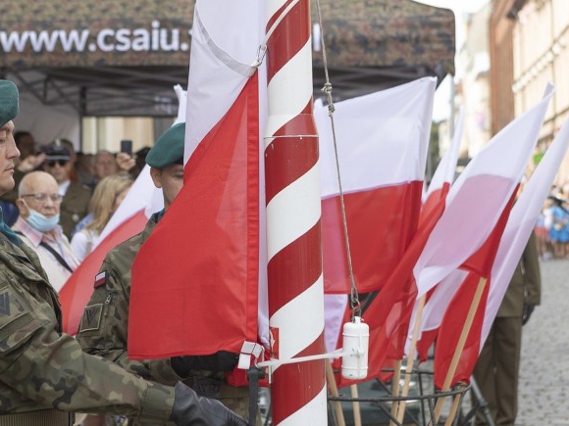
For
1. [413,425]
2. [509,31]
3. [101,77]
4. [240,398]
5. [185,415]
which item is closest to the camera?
[185,415]

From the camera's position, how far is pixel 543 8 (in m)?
60.2

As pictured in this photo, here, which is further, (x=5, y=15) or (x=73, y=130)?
(x=73, y=130)

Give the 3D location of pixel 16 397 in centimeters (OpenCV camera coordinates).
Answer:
(-66, 46, 281)

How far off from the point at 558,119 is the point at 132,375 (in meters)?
55.0

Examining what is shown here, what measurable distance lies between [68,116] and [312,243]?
1129cm

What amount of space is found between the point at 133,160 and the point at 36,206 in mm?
3531

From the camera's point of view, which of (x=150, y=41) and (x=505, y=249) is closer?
(x=505, y=249)

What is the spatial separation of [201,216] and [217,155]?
0.19 m

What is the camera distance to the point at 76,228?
923 cm

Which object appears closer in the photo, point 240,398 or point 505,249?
point 240,398

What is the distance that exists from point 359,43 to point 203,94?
229 inches

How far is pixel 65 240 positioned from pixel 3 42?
2.82 m

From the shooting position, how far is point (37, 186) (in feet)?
20.8

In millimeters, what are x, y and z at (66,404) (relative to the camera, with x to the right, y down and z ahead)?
(-515, 454, 2684)

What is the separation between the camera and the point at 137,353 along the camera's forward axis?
3.05 metres

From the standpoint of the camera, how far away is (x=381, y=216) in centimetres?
460

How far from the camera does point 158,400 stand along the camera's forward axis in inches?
106

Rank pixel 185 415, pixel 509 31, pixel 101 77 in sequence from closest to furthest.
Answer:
pixel 185 415
pixel 101 77
pixel 509 31

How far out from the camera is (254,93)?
3071 millimetres

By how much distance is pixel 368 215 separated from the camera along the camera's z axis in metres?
4.59

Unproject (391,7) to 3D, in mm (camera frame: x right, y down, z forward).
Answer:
(859, -1649, 9158)

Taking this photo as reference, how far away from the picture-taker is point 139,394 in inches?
106
